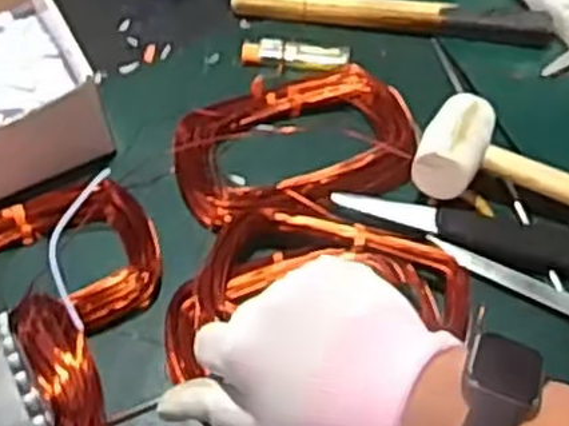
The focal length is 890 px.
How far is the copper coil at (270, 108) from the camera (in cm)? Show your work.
Edges: (173, 173), (414, 120)
Physical size ≈ 18.5 cm
Size in the image = √((414 − 173)² + (173 − 120)²) = 247 px
Depth = focal length × physical size ÷ size in the image = 890 × 18.5 ÷ 247 = 66.7 cm
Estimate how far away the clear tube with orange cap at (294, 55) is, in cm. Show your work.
Edges: (240, 50), (349, 60)
Physical size ≈ 8.9 cm
Size in the image = √((349 − 240)² + (60 − 50)²) = 109 px
Depth = focal length × physical size ÷ size in the image = 890 × 8.9 ÷ 109 = 72.7 cm
